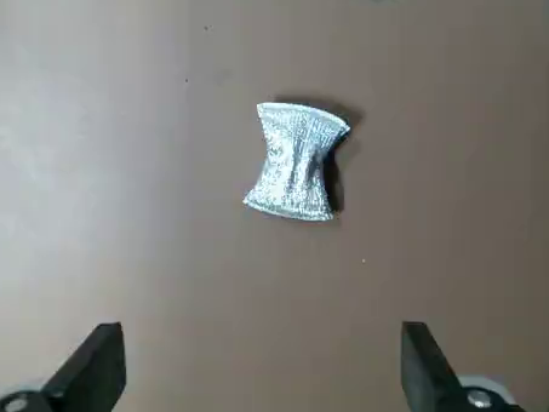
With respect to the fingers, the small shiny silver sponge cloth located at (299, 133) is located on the right.
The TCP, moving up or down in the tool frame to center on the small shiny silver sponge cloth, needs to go 5 cm up.
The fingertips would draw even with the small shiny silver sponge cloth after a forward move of 32 cm.
